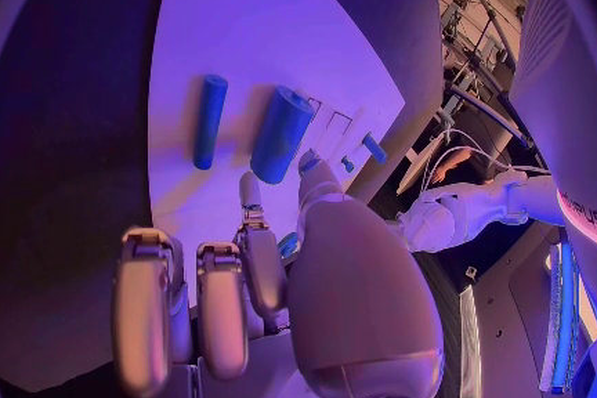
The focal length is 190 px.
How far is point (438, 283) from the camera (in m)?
1.933
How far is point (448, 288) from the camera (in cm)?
208.4
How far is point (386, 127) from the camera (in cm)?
31.5
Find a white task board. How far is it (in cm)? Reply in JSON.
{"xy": [249, 17], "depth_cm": 8.2}
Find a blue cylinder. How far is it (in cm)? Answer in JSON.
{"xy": [214, 87], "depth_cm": 8.8}
